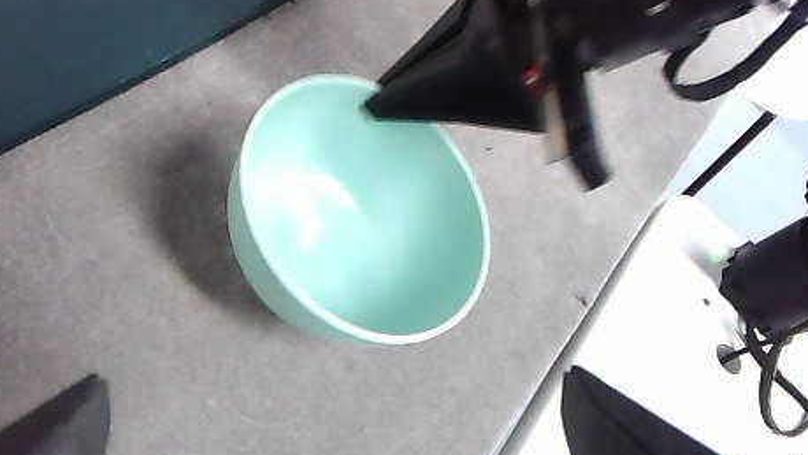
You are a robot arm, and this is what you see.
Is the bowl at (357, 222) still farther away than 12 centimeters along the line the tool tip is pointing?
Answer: Yes
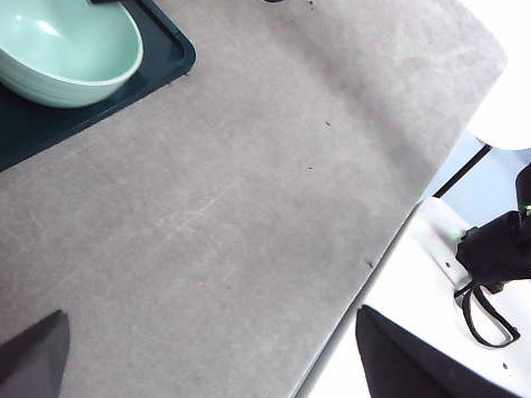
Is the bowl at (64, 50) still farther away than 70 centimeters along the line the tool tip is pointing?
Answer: No
